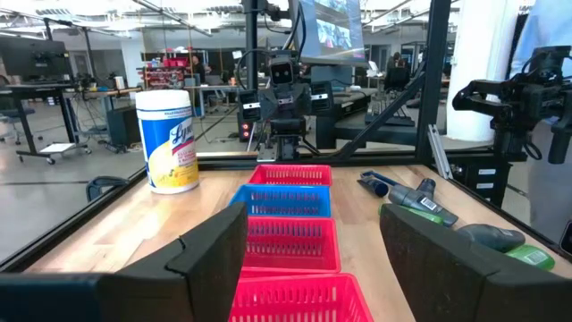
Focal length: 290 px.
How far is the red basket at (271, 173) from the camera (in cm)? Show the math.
Actual span ≈ 13.4 cm
Edges: (253, 174), (331, 175)
Apparent span = √((331 − 253)² + (175 − 174)²) = 78 px
Distance from the camera = focal length × actual span / apparent span = 290 × 13.4 / 78 = 49.8 cm
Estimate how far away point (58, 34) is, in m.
3.76
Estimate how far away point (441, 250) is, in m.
0.07
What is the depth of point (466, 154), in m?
0.69
